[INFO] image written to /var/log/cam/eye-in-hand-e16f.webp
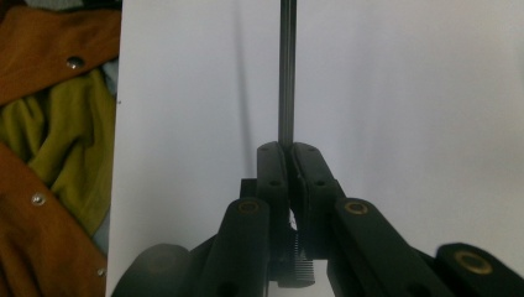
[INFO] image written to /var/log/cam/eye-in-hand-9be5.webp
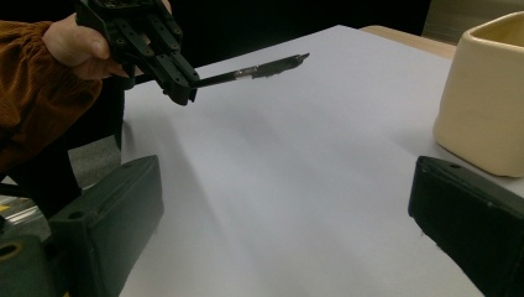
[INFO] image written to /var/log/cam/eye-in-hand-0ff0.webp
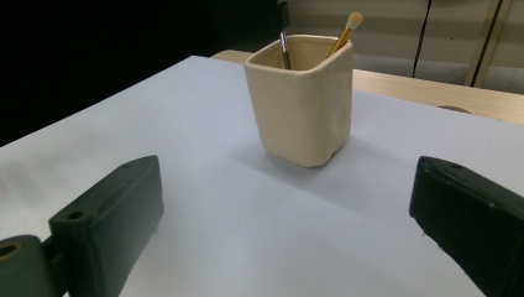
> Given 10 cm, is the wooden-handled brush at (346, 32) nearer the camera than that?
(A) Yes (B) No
(B) No
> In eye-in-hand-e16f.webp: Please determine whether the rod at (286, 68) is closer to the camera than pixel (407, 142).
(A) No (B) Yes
(B) Yes
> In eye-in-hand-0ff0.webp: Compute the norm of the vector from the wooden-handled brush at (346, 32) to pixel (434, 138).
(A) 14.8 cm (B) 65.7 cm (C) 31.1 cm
(A) 14.8 cm
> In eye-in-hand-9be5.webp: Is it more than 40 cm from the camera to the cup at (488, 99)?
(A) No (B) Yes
(A) No
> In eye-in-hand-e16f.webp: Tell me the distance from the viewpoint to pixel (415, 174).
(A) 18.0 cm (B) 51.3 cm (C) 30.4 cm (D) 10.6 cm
(A) 18.0 cm
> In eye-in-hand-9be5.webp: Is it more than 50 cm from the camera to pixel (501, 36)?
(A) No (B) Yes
(A) No
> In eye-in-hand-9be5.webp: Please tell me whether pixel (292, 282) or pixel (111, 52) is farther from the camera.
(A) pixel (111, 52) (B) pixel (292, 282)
(A) pixel (111, 52)
